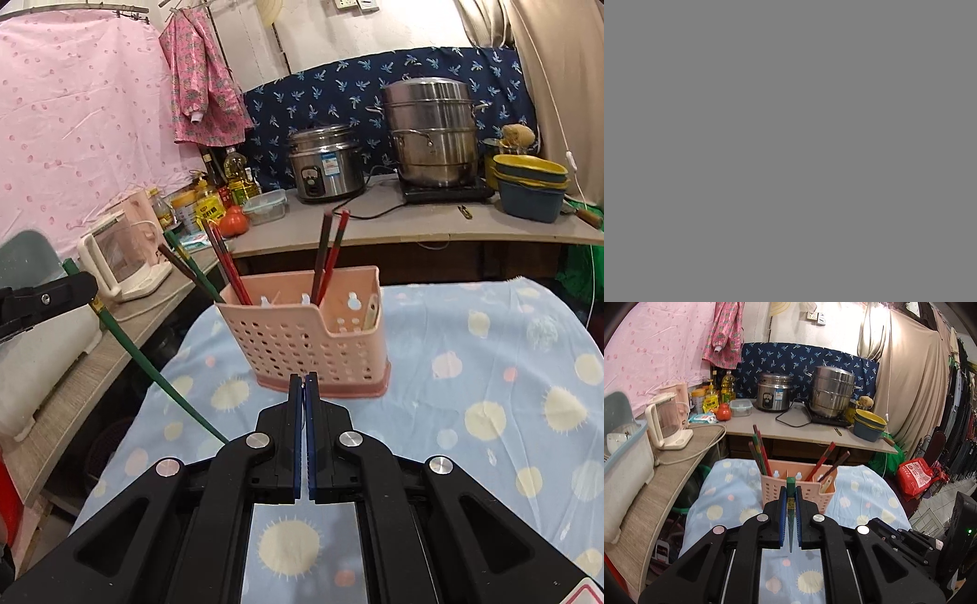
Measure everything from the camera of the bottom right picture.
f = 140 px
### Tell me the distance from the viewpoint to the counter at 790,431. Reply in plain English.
The distance from the camera to the counter at 790,431 is 753 millimetres.

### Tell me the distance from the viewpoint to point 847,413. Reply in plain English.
The distance from the camera to point 847,413 is 1046 millimetres.

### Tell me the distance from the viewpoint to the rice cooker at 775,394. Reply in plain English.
The distance from the camera to the rice cooker at 775,394 is 872 millimetres.

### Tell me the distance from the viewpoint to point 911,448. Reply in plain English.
The distance from the camera to point 911,448 is 1048 millimetres.

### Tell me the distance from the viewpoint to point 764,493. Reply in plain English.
The distance from the camera to point 764,493 is 344 millimetres.

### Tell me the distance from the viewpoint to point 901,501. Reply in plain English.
The distance from the camera to point 901,501 is 800 millimetres.

